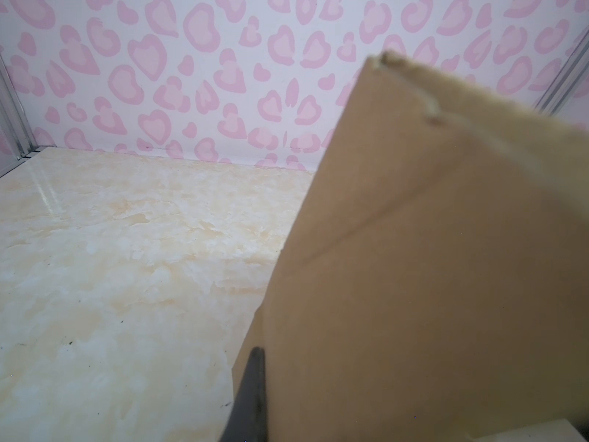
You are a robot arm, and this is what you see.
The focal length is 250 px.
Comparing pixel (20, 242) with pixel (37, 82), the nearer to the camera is pixel (20, 242).
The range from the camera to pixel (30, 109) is 47.4cm.
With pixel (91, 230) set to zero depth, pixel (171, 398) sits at -12.4cm.
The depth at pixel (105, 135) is 53.1cm.
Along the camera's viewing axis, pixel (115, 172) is 46.3cm out.
